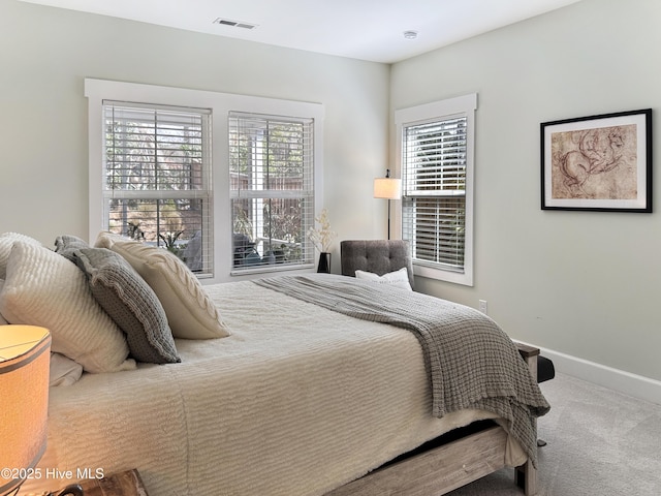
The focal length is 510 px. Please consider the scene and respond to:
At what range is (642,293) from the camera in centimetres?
321

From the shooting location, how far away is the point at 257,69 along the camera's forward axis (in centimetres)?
435

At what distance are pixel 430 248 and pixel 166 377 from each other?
3636mm

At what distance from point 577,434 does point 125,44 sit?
3.96 meters

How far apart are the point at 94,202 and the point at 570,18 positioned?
11.9 feet

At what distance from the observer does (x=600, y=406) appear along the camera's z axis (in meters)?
3.10

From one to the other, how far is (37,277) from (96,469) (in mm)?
542

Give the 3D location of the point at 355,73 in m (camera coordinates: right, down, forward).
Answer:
(0.24, -1.68, 4.90)

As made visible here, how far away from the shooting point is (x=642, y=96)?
315 cm

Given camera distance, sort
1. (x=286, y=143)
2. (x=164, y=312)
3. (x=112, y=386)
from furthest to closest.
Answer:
(x=286, y=143) > (x=164, y=312) > (x=112, y=386)

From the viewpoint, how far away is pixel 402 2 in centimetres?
350

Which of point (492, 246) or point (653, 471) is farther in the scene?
point (492, 246)

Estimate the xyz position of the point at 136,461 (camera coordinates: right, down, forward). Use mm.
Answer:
(-509, 560, 1331)

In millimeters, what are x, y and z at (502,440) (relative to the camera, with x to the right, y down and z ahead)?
(716, 802, 2109)

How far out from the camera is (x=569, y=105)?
355 cm

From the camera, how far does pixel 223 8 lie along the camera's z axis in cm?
359

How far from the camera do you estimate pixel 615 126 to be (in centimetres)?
327

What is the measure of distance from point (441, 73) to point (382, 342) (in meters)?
3.38

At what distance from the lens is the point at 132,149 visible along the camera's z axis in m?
3.90

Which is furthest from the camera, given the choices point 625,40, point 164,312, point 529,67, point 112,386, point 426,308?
point 529,67

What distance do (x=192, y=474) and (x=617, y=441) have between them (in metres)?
2.30

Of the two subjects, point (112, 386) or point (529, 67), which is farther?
point (529, 67)

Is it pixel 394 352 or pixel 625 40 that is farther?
pixel 625 40
